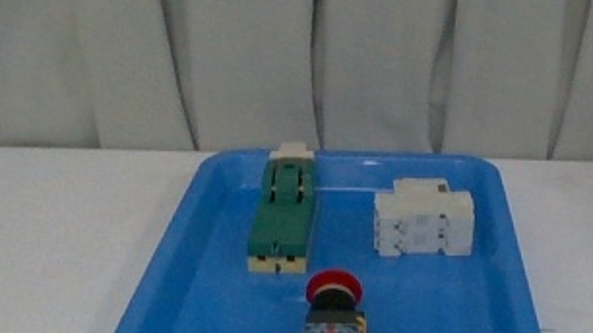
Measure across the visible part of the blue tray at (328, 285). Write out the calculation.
Real span: about 26.4 cm
Edges: (143, 280), (530, 291)
Apparent span = sqrt((530 - 143)^2 + (291 - 280)^2) = 387 px
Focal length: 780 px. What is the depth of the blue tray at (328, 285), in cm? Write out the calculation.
Distance = focal length * real span / apparent span = 780 * 26.4 / 387 = 53.2 cm
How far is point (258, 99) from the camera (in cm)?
73.3
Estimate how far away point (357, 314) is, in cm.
49.1
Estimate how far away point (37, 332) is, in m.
0.54
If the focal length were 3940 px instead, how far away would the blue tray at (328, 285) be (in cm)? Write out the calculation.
Distance = focal length * real span / apparent span = 3940 * 26.4 / 387 = 268.8 cm
